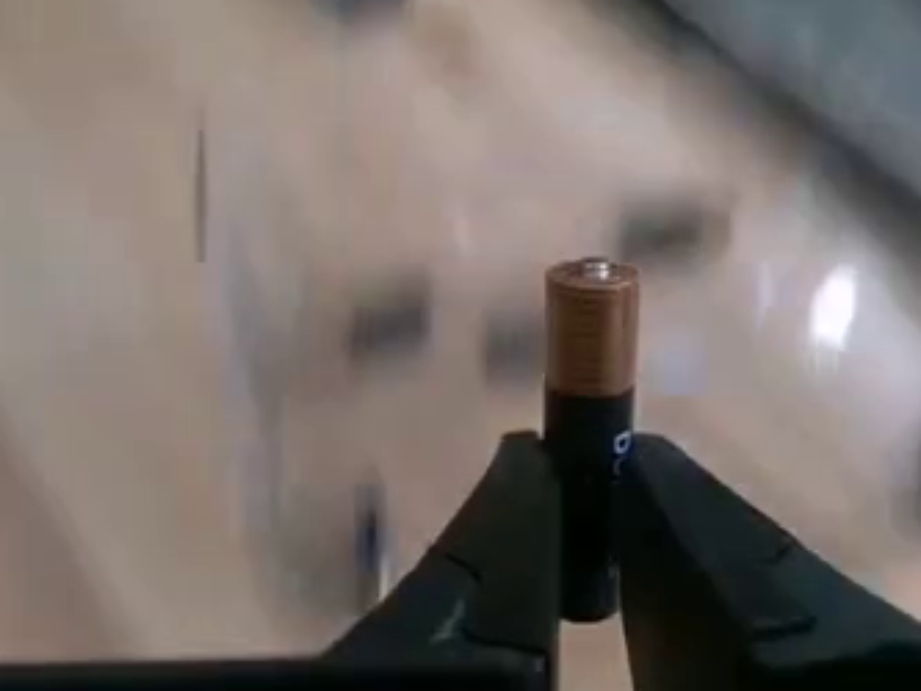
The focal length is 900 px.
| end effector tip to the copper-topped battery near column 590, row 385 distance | 1.8 cm. |
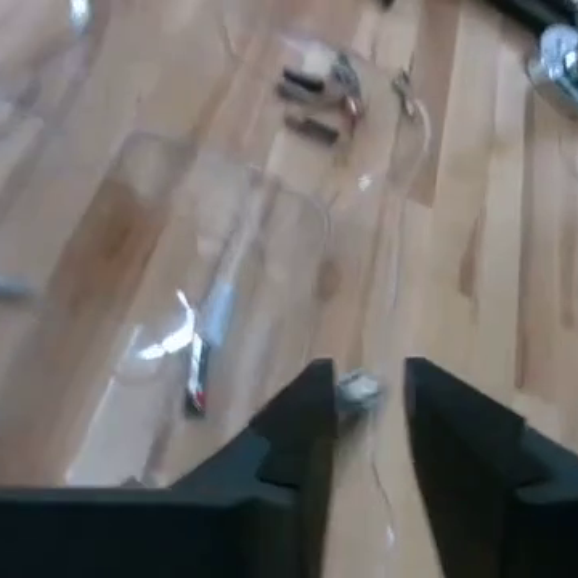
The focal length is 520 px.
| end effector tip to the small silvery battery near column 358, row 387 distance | 21.3 cm. |
